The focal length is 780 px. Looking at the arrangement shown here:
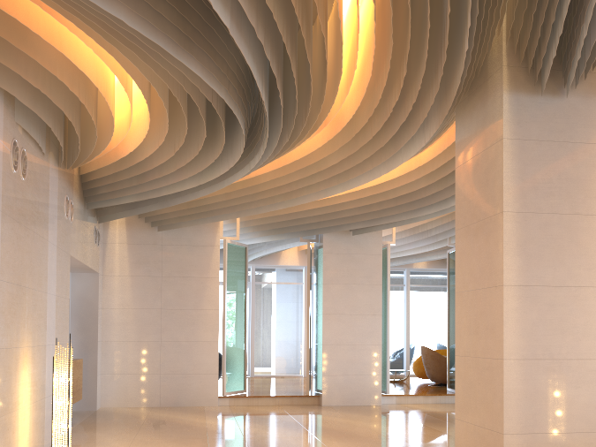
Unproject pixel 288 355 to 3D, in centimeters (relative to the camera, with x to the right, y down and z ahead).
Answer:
(-30, 396, 2334)

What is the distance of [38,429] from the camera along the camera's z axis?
30.5 ft

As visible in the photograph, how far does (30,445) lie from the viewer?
8854 millimetres

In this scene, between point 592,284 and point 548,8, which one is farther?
point 592,284

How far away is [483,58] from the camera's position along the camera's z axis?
688 centimetres

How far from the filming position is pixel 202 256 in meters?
16.0

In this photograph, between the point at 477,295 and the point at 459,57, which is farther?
the point at 477,295

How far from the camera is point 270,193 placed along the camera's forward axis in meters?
12.8

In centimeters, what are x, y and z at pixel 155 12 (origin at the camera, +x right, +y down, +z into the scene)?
(-98, -145, 571)

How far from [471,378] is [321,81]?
11.4 ft

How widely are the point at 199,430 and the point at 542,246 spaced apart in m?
6.86

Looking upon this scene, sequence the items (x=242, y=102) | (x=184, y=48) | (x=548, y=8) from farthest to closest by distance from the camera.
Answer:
(x=242, y=102)
(x=184, y=48)
(x=548, y=8)

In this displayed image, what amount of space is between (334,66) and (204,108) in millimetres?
1445

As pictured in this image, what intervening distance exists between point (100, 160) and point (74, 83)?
4009 millimetres

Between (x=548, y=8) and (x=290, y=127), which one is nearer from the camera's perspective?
(x=548, y=8)

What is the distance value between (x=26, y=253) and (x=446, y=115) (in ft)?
15.6

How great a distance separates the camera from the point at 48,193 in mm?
10029

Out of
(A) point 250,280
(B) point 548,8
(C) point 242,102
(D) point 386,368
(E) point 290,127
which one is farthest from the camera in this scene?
(A) point 250,280

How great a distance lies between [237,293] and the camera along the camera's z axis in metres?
16.6

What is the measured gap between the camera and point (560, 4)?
17.8 feet

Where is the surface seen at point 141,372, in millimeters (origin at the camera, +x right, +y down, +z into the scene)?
(-3105, 2961, 15576)

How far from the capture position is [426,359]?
1895 cm

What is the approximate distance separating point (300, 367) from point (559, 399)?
680 inches
